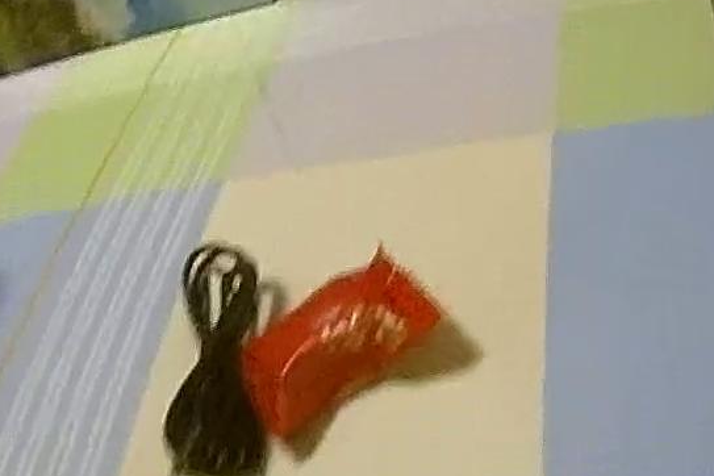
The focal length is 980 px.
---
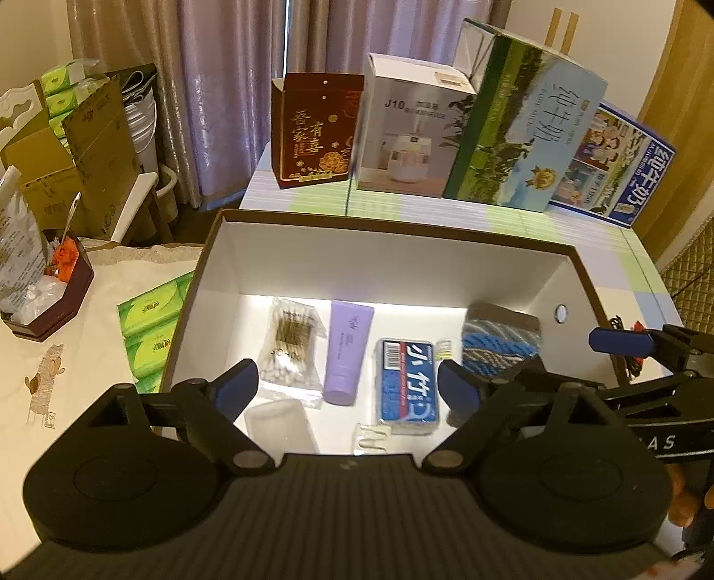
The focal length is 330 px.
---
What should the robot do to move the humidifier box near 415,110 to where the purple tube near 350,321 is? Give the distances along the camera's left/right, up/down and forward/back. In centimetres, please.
left by 8.1cm, then down by 25.6cm, then back by 4.9cm
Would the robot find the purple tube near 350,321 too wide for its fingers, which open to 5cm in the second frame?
no
